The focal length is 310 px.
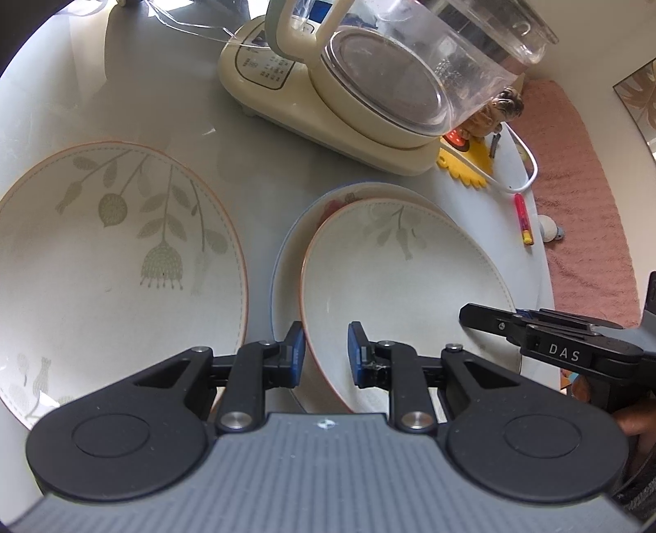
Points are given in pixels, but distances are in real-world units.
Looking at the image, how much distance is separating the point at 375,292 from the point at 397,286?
0.066 feet

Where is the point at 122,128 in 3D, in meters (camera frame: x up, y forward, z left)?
(0.102, 0.187, 0.159)

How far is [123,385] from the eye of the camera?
0.07 meters

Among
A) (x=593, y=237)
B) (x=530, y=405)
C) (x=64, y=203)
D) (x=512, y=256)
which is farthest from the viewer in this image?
(x=593, y=237)

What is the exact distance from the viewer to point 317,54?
0.679ft

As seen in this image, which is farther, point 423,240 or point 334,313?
point 423,240

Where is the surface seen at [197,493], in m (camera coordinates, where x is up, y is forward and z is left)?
(-0.040, 0.038, 0.022)

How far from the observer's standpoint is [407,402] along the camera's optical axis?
6.9cm

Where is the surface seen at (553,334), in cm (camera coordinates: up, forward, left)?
(-4.5, 15.0, -13.8)

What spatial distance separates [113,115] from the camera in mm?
185

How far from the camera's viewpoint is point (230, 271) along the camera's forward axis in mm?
165

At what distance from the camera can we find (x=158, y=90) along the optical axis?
209mm

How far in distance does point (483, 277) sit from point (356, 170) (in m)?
0.14

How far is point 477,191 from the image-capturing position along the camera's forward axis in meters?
0.36

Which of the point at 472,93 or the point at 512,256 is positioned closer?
the point at 472,93

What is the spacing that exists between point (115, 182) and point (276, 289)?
0.12 m

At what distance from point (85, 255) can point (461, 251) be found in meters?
0.27

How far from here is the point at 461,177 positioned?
13.59 inches

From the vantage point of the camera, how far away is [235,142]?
0.746 feet

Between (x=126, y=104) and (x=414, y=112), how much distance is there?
24.3cm

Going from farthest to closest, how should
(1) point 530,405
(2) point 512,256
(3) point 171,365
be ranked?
(2) point 512,256
(3) point 171,365
(1) point 530,405

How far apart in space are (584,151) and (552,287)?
0.74 metres

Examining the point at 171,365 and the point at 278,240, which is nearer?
the point at 171,365
